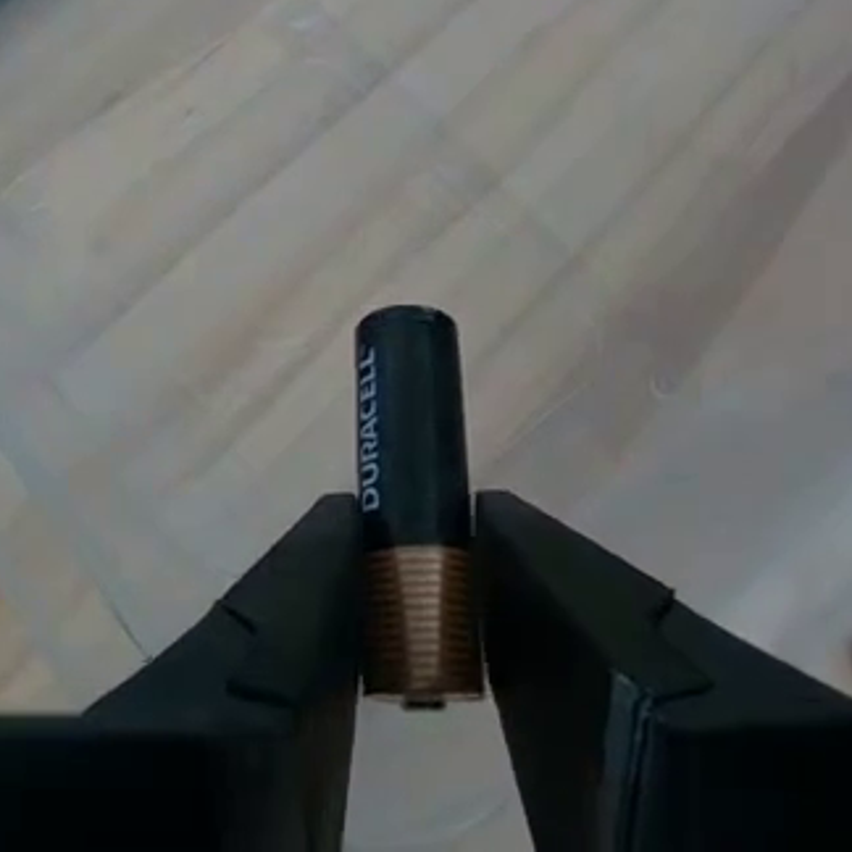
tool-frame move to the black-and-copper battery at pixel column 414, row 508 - right 0 mm / up 8 mm / back 8 mm
